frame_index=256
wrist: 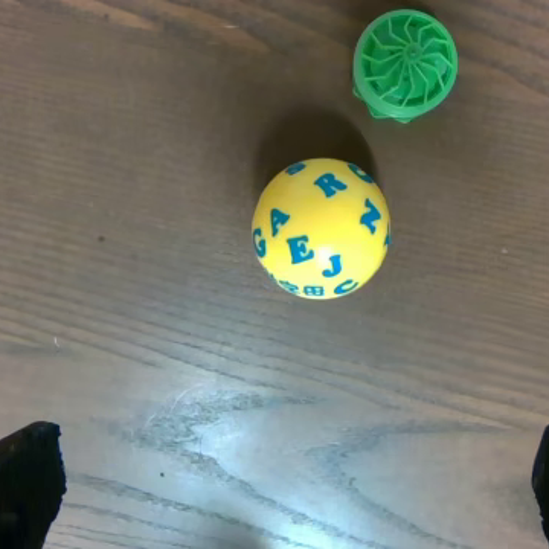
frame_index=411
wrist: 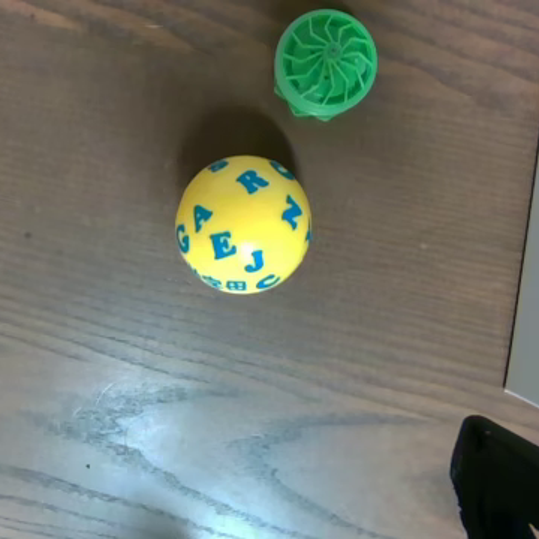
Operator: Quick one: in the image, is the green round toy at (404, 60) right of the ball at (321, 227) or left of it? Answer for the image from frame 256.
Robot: Right
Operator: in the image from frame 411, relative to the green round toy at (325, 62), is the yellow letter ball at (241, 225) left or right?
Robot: Left
